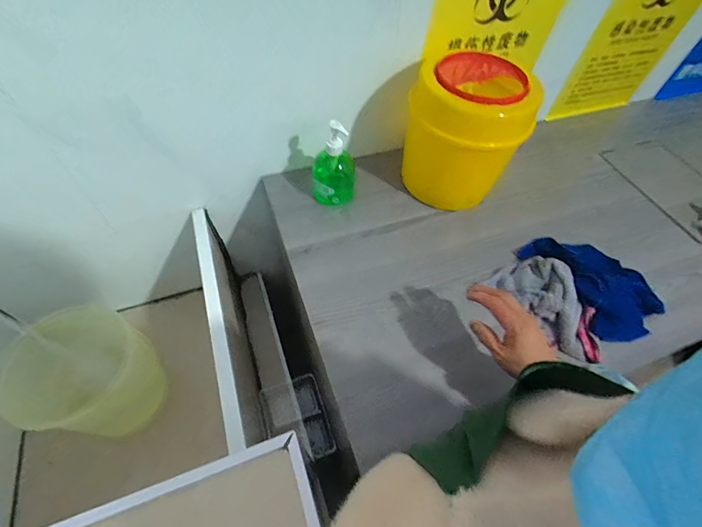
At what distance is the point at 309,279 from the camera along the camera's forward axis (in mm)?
635

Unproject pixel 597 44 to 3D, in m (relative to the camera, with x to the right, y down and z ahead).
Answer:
(0.531, -0.470, 0.758)

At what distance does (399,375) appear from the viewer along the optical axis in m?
0.55

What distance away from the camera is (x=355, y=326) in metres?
0.60

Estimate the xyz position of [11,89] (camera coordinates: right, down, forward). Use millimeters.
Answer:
(-478, -245, 496)

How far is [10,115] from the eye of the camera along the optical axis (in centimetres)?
52.4

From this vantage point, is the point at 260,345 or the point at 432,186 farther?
the point at 260,345

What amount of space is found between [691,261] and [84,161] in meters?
1.16

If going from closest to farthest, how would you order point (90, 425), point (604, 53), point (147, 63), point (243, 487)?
point (147, 63) → point (243, 487) → point (90, 425) → point (604, 53)

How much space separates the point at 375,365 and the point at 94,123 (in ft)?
1.97

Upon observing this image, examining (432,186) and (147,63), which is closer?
(147,63)

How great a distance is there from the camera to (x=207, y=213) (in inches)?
31.90

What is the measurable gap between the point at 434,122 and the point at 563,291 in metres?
0.35

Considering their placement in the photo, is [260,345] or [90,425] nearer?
[90,425]

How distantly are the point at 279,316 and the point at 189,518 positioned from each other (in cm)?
49.2

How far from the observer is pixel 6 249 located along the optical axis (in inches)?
27.46

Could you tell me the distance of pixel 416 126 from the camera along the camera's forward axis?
0.62 meters

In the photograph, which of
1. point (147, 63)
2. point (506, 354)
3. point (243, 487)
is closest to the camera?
point (506, 354)

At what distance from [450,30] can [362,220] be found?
0.40m

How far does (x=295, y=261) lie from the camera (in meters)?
0.65

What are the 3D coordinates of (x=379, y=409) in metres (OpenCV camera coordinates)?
(0.042, 0.213, 0.514)

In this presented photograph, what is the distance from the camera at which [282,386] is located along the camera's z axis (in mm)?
883

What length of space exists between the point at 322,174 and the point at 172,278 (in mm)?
545
